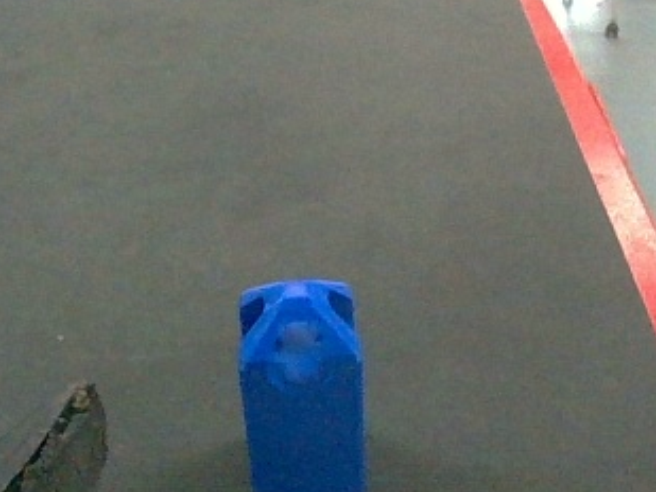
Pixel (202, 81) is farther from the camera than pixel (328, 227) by two hundred twenty-five millimetres.
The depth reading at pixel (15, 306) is four hundred seventy-five millimetres.
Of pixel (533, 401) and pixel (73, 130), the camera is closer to pixel (533, 401).
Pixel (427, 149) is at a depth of six hundred forty-five millimetres.
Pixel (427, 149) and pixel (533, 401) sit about two hundred eighty-seven millimetres from each other.
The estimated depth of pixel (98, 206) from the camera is five hundred seventy-three millimetres.
